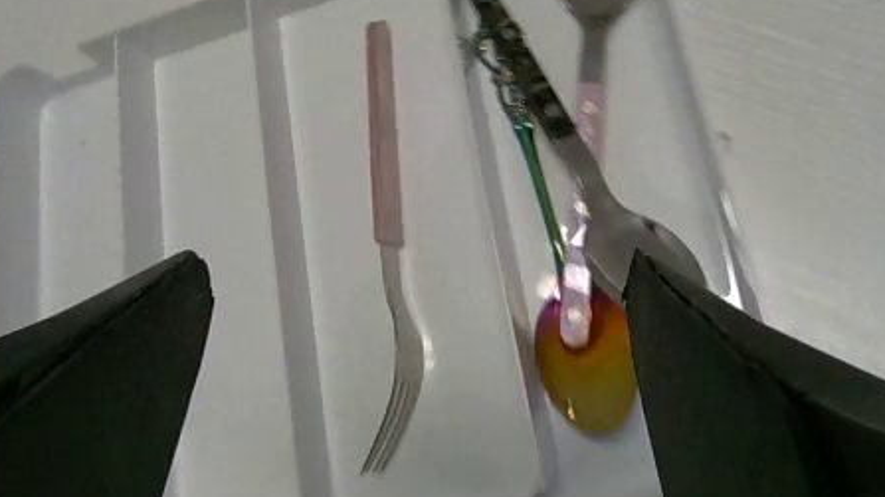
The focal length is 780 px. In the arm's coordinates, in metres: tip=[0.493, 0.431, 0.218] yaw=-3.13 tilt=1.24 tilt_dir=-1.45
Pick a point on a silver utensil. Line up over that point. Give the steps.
Silver utensil: pixel (381, 82)
Going straight down, the gripper lands at: (563, 374)
Offset right in the picture ≈ -0.087 m
Offset up in the picture ≈ 0.146 m
Picture right, in the arm's axes = (cos(yaw), sin(yaw)) = (cos(-3.13), sin(-3.13)) = (-1.000, -0.012)
Picture up, in the arm's axes = (-sin(yaw), cos(yaw)) = (0.012, -1.000)
Move = offset right × picture right + offset up × picture up = -0.087 × (-1.000, -0.012) + 0.146 × (0.012, -1.000) = (0.089, -0.145) m
Goal = tip + move = (0.493, 0.431) + (0.089, -0.145) = (0.582, 0.286) m
Length of the move = √(0.089² + (-0.145)²) = 0.170 m
Lined up to begin with (within 0.02 m)? 0.170 ≥ 0.02, so no
